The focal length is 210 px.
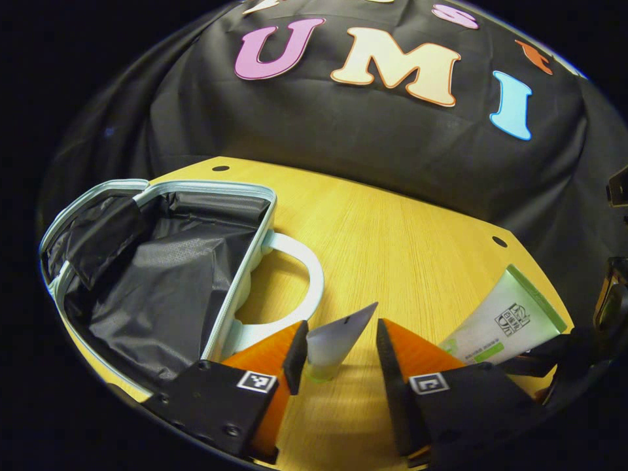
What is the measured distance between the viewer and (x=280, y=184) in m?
0.502

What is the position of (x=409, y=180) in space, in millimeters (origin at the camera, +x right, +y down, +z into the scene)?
(268, -181, 534)

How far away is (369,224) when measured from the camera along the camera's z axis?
38.7 centimetres

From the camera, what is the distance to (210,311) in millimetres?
178

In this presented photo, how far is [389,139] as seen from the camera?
1.579ft

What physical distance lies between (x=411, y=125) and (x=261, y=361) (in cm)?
60.1

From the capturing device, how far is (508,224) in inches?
19.22

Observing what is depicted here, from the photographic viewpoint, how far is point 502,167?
396 mm

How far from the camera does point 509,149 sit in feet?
1.173

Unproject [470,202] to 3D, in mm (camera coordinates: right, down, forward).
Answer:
(473, -120, 502)

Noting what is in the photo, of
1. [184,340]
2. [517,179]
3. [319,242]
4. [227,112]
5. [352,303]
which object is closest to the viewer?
[184,340]

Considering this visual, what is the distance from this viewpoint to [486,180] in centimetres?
44.0

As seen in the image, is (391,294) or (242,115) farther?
(242,115)

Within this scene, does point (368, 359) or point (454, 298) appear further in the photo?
point (454, 298)

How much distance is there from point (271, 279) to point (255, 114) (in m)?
0.586

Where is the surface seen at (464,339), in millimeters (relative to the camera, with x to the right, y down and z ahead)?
(96, 79, 96)

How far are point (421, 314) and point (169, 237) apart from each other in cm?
35.3

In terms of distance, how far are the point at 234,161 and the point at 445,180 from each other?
2.221 ft

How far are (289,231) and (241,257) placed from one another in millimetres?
103

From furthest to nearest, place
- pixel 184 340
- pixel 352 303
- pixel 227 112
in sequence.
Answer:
1. pixel 227 112
2. pixel 352 303
3. pixel 184 340

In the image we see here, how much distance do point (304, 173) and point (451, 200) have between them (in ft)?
1.490

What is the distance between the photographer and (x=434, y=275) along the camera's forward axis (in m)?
0.275

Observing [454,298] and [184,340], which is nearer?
[184,340]
